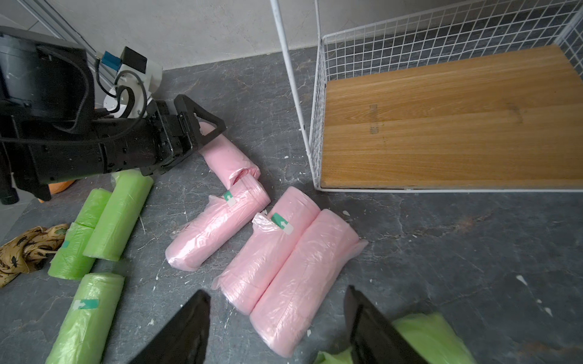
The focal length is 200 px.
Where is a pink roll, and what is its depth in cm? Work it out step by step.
Position in the image: (246, 278)
Endpoints: (250, 237), (285, 261)
Span in the image = √((285 − 250)² + (261 − 237)²) = 42 px
Physical span ≈ 4.6 cm
Distance = focal length × physical span ÷ span in the image = 200 × 4.6 ÷ 42 = 21.9 cm
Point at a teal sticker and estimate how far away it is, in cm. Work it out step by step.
Position in the image: (280, 221)
Endpoints: (273, 215), (292, 232)
Span in the image = √((292 − 273)² + (232 − 215)²) = 25 px
Physical span ≈ 2.8 cm
Distance = focal length × physical span ÷ span in the image = 200 × 2.8 ÷ 25 = 22.4 cm
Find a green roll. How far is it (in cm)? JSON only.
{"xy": [80, 344], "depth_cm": 24.4}
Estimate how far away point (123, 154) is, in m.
0.220
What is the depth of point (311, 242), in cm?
20.5
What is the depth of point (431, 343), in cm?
15.8
